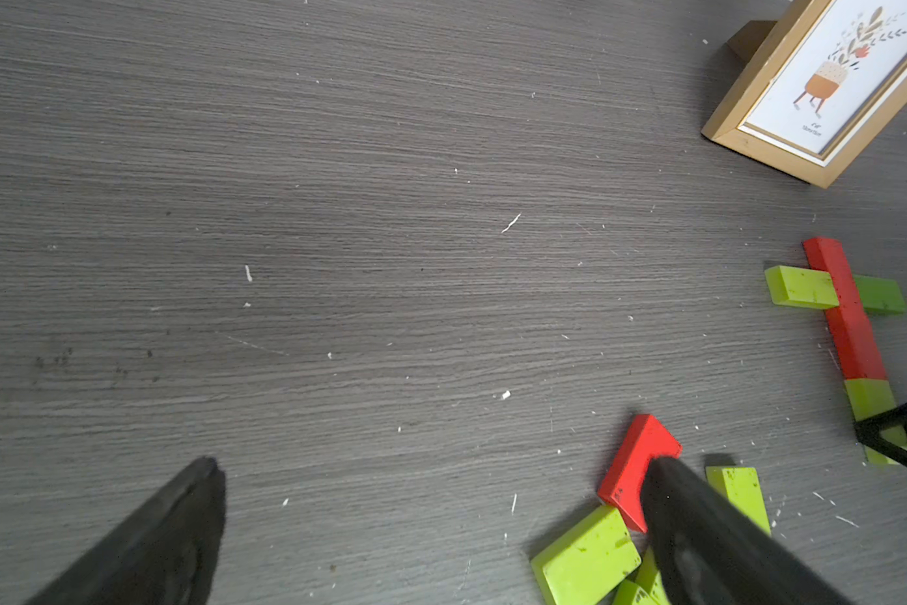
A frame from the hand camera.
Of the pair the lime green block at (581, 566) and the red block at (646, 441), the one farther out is the red block.
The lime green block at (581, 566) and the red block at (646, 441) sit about 83mm from each other.
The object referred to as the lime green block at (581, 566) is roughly 61mm long.
